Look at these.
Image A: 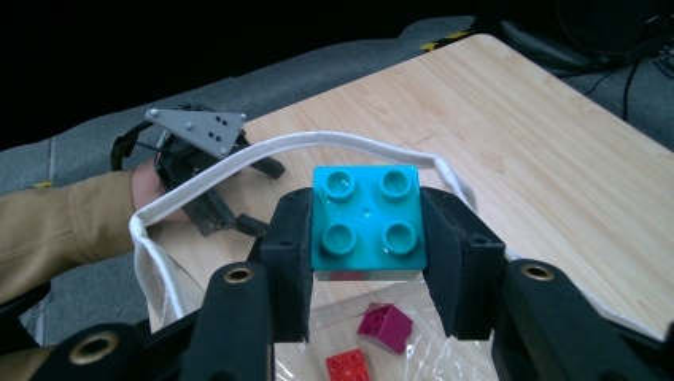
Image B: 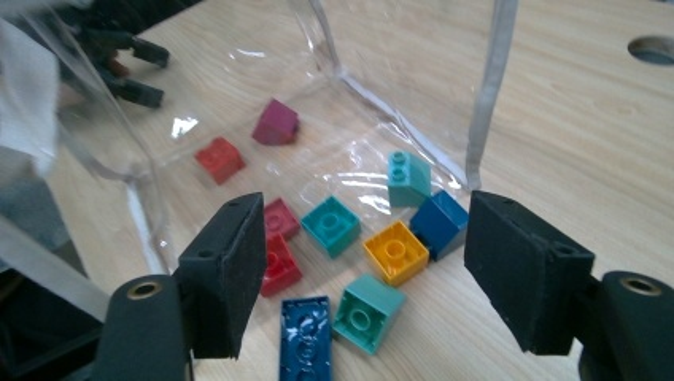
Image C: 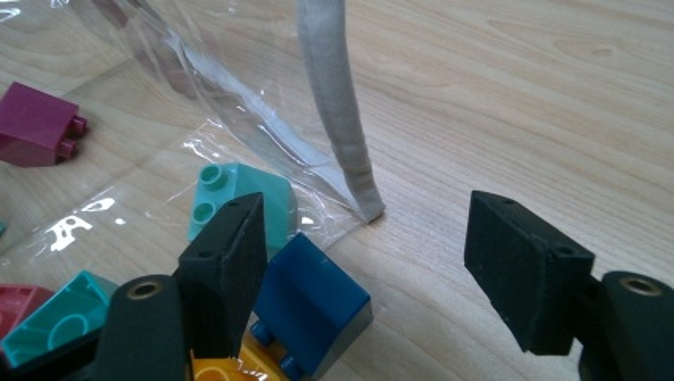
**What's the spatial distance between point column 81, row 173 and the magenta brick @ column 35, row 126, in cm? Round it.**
The Euclidean distance from point column 81, row 173 to the magenta brick @ column 35, row 126 measures 3 centimeters.

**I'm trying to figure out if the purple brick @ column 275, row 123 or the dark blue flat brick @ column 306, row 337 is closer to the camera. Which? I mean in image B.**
Of the two, the purple brick @ column 275, row 123 and the dark blue flat brick @ column 306, row 337, the one nearest the camera is the dark blue flat brick.

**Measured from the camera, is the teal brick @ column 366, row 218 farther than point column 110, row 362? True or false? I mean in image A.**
True

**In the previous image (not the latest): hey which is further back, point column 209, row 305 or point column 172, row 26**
Of the two, point column 209, row 305 and point column 172, row 26, the farther is point column 172, row 26.

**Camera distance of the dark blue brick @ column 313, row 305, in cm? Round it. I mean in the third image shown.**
Along the camera's viewing axis, the dark blue brick @ column 313, row 305 is 10 centimeters out.

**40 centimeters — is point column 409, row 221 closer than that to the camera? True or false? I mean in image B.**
True

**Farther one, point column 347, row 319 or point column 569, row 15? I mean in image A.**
When point column 347, row 319 and point column 569, row 15 are compared by camera distance, the farther is point column 569, row 15.

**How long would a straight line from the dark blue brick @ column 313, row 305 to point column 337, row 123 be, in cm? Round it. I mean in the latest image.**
The estimated distance from point column 337, row 123 to the dark blue brick @ column 313, row 305 is 5 centimeters.

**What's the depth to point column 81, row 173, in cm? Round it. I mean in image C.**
Measured from the camera, point column 81, row 173 is 18 centimeters away.

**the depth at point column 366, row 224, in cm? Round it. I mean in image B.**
The estimated depth of point column 366, row 224 from the camera is 27 centimeters.

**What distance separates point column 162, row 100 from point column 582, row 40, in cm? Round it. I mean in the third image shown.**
Between point column 162, row 100 and point column 582, row 40, the distance is 24 centimeters.

